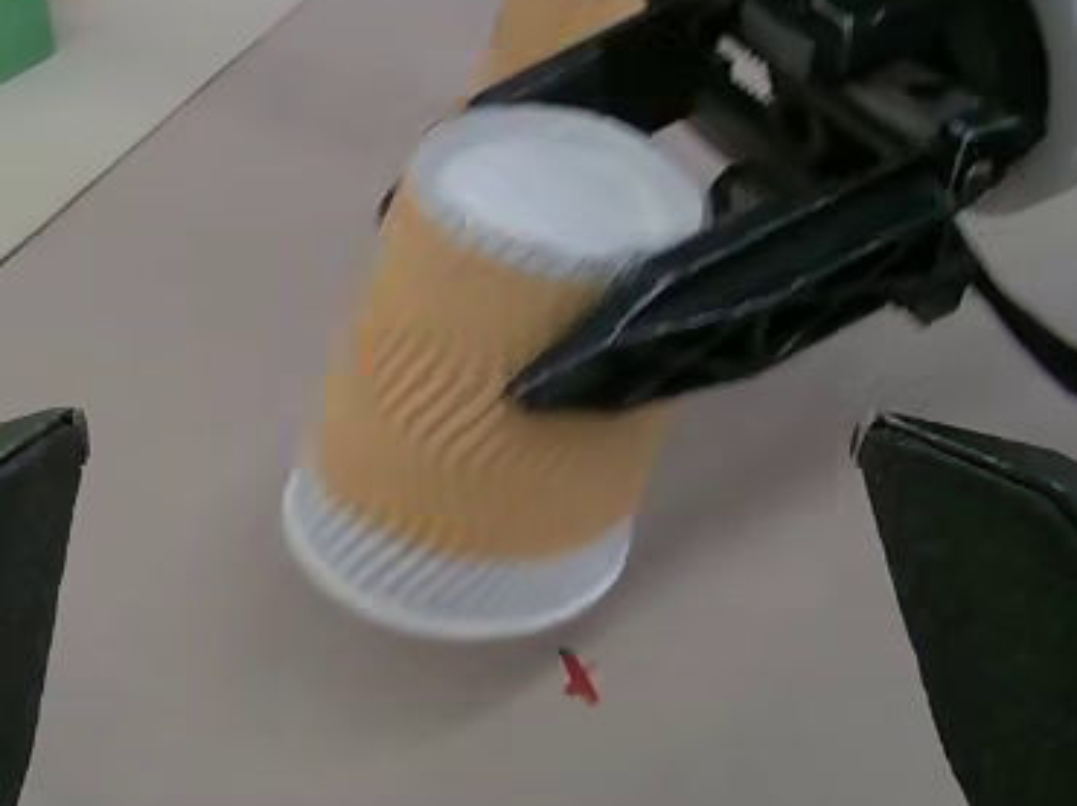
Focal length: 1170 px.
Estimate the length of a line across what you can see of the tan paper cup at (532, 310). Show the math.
Real size: about 11.1 cm
Endpoints: (414, 636), (603, 116)
Size in pixels = sqrt((603 - 414)^2 + (636 - 116)^2) = 553 px
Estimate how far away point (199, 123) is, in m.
0.45
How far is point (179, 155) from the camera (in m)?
0.43
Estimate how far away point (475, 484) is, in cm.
22.3
